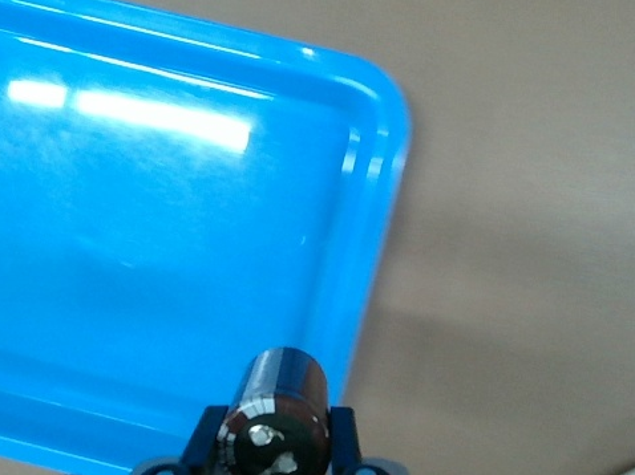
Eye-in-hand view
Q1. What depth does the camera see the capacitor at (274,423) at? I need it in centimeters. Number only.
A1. 12.6

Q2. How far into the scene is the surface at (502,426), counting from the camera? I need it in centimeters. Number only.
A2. 31.0

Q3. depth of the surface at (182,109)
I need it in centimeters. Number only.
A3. 28.9

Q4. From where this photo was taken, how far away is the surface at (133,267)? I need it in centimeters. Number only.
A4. 30.2

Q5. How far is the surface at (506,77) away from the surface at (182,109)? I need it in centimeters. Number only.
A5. 17.8

